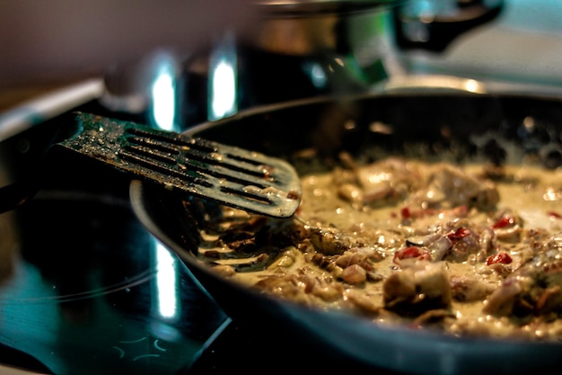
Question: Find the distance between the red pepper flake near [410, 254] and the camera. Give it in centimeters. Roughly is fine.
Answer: 43 centimeters.

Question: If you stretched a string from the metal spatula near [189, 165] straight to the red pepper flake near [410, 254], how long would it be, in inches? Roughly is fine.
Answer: 4 inches.

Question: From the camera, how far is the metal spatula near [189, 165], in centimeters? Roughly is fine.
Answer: 43 centimeters.

